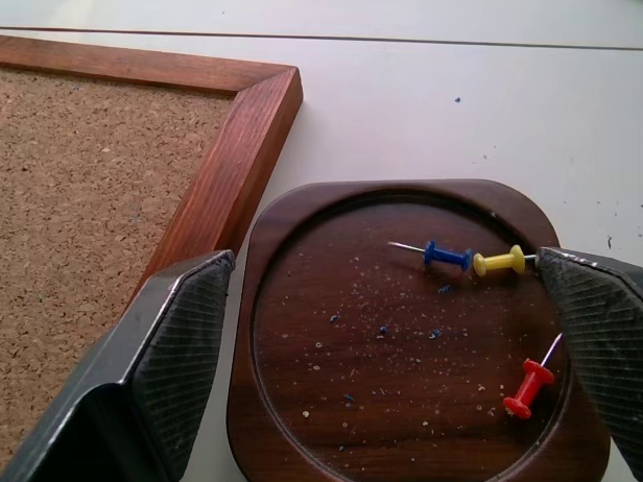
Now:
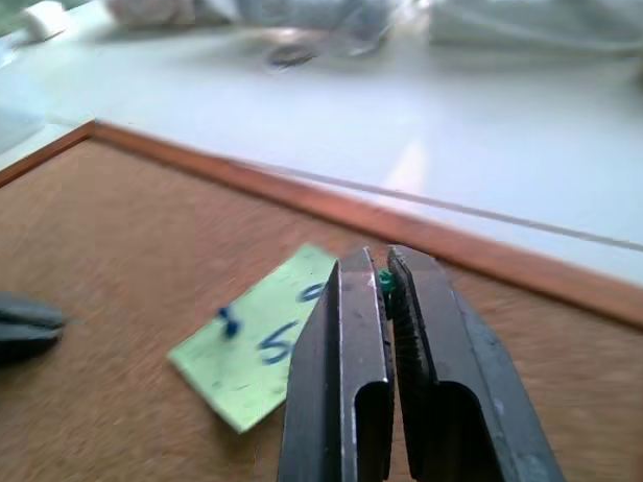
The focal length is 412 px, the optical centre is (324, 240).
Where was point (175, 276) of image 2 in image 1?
out of view
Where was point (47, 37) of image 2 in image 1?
out of view
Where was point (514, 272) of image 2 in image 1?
[125, 72]
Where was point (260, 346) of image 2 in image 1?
out of view
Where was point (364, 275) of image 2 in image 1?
moved
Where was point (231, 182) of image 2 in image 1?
out of view
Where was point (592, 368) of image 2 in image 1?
[172, 136]
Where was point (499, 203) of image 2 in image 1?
[155, 19]
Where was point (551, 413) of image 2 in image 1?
[127, 179]
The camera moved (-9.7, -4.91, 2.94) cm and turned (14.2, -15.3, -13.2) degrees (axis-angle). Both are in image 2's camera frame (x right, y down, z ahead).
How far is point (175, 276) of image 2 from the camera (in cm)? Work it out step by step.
Match in image 1: out of view, so can't triangulate
Depth by eye ~ 19.3 cm
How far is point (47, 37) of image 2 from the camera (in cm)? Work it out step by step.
Match in image 1: out of view, so can't triangulate
Depth by eye ~ 57.0 cm
